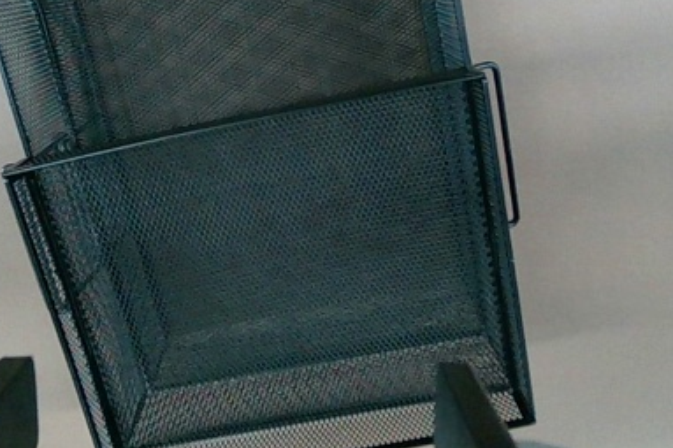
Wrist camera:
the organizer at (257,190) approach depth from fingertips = 334 mm
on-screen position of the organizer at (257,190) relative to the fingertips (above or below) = above
